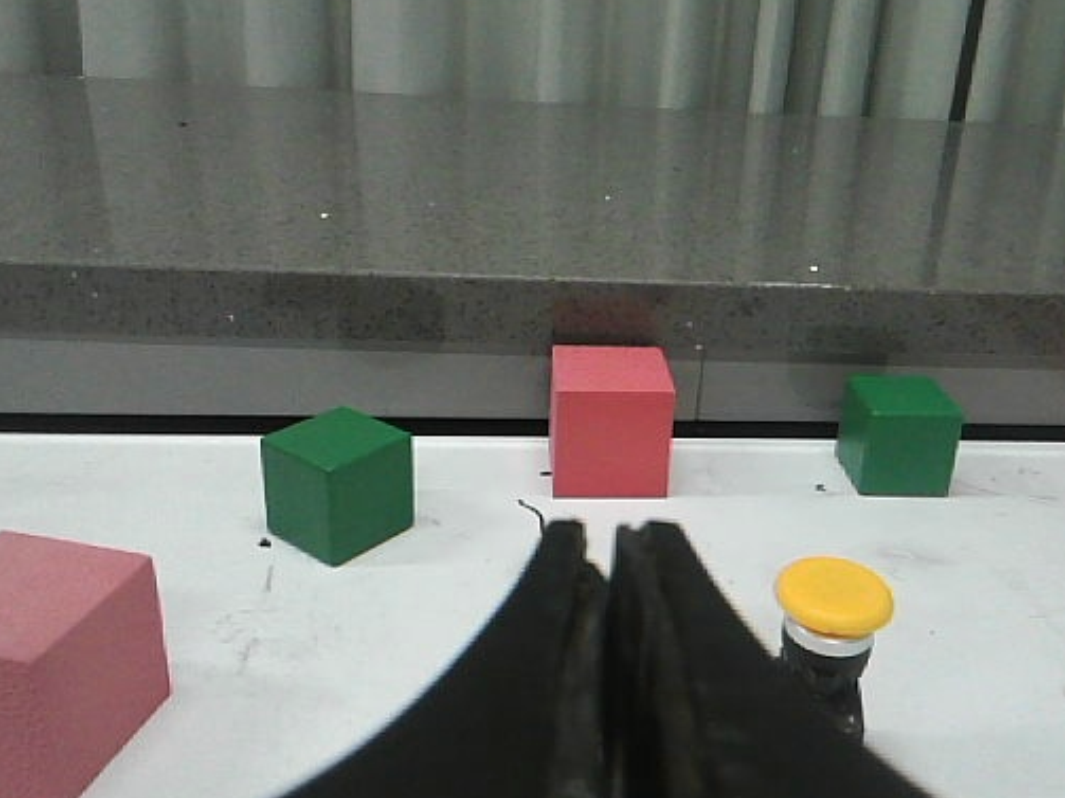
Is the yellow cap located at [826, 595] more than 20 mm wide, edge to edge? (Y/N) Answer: Y
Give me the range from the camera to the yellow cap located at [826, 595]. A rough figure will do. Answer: 0.33 m
